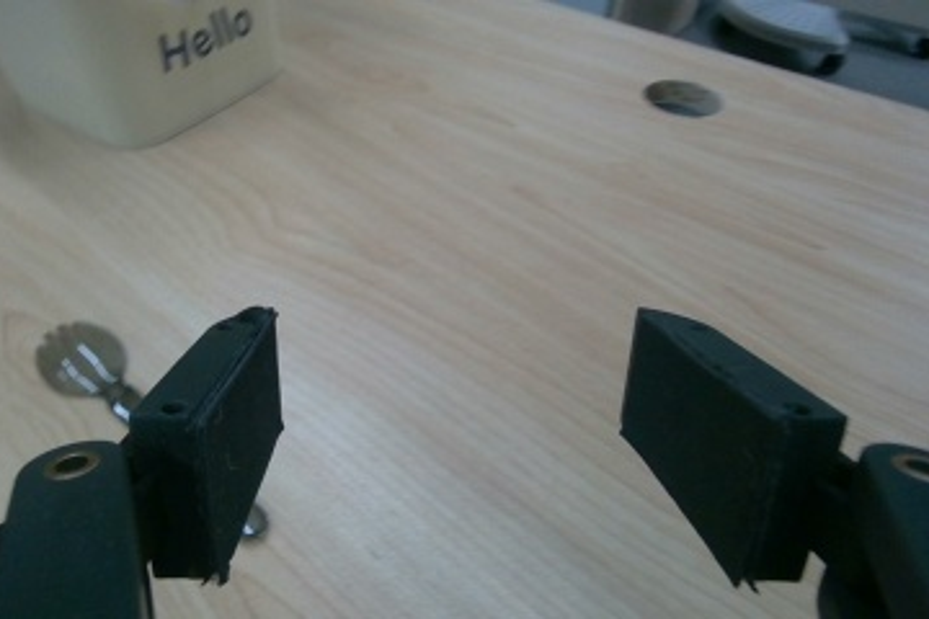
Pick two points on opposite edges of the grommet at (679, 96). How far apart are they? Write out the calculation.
True span ≈ 4.9 cm
Endpoints: (647, 89), (722, 107)
Span in the image = √((722 − 647)² + (107 − 89)²) = 77 px
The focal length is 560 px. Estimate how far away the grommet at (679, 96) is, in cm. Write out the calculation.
Distance from the camera = focal length × true span ÷ span in the image = 560 × 4.9 ÷ 77 = 35.6 cm
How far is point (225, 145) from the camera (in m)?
0.35
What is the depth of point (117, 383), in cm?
23.0
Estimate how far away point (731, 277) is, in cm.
26.6
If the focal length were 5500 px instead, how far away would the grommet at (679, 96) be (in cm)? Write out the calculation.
Distance from the camera = focal length × true span ÷ span in the image = 5500 × 4.9 ÷ 77 = 350.0 cm
